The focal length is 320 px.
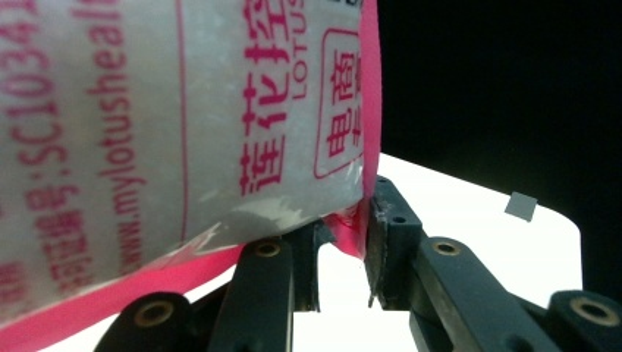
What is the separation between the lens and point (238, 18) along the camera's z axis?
5.1cm

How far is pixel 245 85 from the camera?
0.180ft

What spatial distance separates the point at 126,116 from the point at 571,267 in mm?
264

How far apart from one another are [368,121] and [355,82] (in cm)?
1.4

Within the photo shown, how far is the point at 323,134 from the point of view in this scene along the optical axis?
7.0 cm

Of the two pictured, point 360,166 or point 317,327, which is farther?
point 317,327

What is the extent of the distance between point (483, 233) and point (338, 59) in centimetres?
21.8

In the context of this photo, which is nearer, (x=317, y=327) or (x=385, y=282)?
(x=385, y=282)

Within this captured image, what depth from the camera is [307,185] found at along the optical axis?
0.241 feet

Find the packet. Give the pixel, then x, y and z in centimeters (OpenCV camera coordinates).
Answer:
(167,132), at (-2.3, -0.7, 5.0)

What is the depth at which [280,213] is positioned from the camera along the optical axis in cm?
7.3

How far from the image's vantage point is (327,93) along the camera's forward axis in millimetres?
67

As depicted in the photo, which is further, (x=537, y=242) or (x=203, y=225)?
(x=537, y=242)

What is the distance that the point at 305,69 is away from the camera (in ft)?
0.201

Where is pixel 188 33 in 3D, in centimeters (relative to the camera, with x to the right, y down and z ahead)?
(-1.8, -2.1, 4.7)

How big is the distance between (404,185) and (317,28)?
0.243m

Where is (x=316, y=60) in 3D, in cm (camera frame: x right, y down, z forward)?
(0.1, -2.3, 6.2)

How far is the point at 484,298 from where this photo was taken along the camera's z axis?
0.056 metres
